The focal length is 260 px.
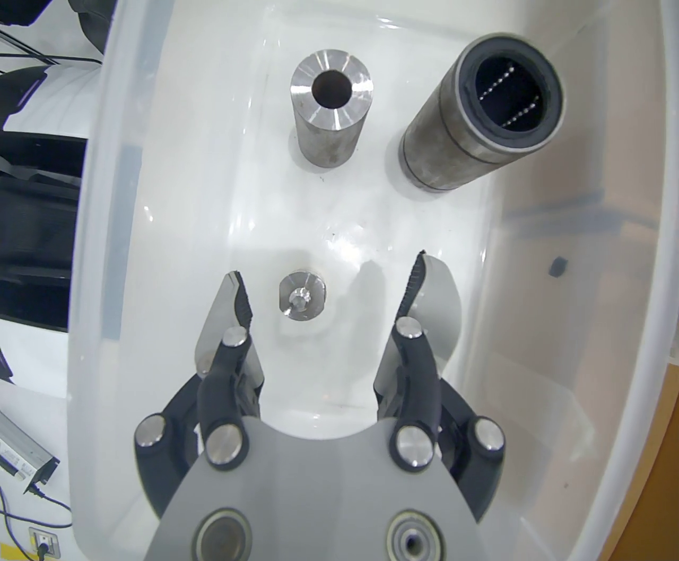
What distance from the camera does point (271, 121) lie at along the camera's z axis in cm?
16.2

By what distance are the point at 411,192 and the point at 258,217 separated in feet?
0.337

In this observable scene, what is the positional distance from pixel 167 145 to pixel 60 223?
1.515 ft

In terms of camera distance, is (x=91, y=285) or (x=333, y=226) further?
(x=333, y=226)

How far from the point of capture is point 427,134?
0.395ft

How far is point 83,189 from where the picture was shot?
0.067 metres

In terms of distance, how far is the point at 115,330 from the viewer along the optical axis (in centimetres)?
16.6

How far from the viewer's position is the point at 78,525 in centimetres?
7.2

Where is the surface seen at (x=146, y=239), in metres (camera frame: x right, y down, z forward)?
(-0.118, -0.020, 0.161)

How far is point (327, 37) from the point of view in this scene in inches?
6.26

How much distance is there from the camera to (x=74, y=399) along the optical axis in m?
0.071

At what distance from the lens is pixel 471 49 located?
0.309ft

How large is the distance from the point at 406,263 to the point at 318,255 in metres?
0.060

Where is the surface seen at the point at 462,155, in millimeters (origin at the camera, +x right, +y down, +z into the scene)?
(58, -51, 109)

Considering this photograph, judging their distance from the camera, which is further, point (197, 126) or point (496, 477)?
point (197, 126)

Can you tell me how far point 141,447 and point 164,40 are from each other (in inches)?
8.86

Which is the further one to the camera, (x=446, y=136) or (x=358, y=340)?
(x=358, y=340)
